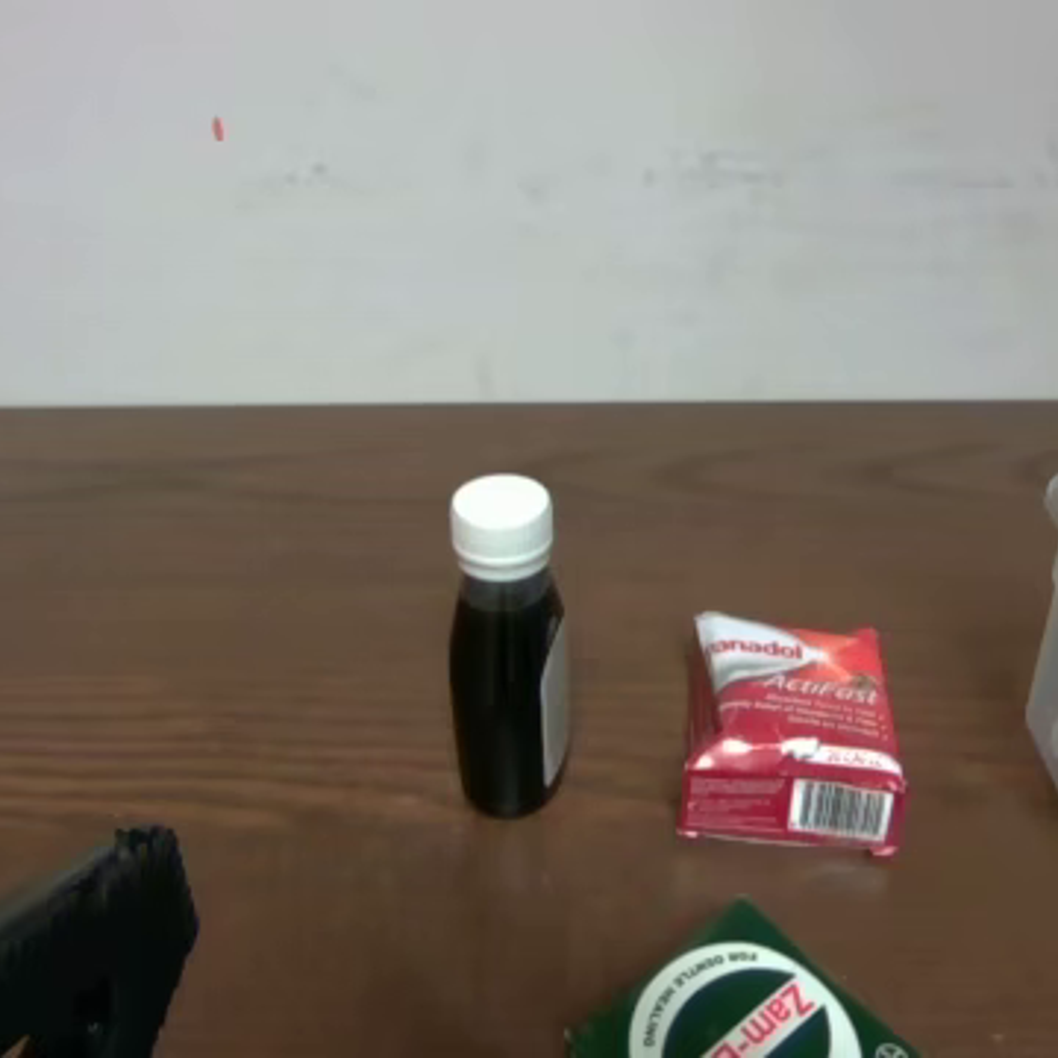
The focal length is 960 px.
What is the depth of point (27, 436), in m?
0.58
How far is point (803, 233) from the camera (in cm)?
56.4
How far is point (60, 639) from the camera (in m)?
0.41
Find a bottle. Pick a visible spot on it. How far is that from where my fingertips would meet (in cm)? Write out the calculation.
Where the fingertips would meet: at (607, 869), depth: about 9.5 cm
Bottle: at (509, 615), depth: about 28.3 cm
Ahead = object depth - fingertip depth = 28.3 - 9.5 = 18.8 cm
Right of the fingertips: about -3.1 cm
Down from the fingertips: about -0.9 cm
Straight-line distance = sqrt(ahead^2 + right^2 + down^2) = sqrt(18.8^2 + (-3.1)^2 + (-0.9)^2) = 19.1 cm
